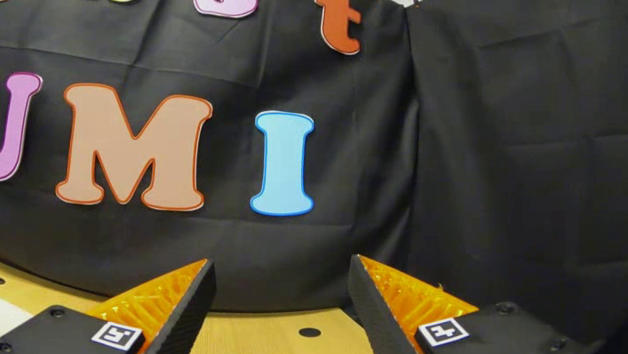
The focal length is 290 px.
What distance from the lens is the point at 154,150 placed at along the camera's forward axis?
0.513m

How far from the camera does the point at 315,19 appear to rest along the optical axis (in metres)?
0.708

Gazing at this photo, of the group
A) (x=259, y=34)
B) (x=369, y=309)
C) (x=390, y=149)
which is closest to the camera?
(x=369, y=309)

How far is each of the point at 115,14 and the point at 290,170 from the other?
620mm

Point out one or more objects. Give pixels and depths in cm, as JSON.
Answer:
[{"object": "wall", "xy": [512, 124], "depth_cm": 68.8}, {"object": "table", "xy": [263, 341], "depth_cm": 54.9}]

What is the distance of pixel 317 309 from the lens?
77.7 centimetres

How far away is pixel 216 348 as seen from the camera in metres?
0.485

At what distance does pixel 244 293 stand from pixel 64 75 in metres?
0.729

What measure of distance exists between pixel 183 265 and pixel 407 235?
706mm

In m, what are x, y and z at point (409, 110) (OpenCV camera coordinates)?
(0.337, -0.248, 0.919)

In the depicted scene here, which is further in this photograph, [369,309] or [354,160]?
[354,160]

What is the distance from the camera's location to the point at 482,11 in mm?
710

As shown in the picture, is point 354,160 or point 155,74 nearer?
point 155,74

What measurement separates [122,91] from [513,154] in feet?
3.360

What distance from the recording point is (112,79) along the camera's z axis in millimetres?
454

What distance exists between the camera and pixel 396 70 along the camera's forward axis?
2.895 ft

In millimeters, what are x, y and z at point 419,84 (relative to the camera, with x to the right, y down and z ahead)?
(394, -367, 935)

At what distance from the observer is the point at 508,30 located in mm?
652
